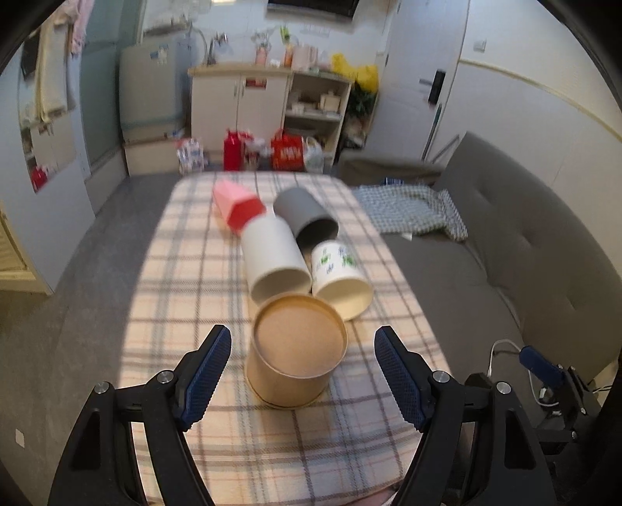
Tell me if the brown paper cup at (294, 350) is farther away than the point at (373, 321). (yes/no)

no

I want to know how far the plaid tablecloth at (187, 280) is from the camera. A rough figure will do. Tell me briefly.

About 29 centimetres from the camera.

Of the two, the point at (306, 146) and the point at (266, 251), which is closest to the camera? Answer in a sentence.

It looks like the point at (266, 251) is nearer.

Which of the point at (493, 202) and the point at (369, 141) is at the front, depth-wise? Tell me briefly.

Going with the point at (493, 202).

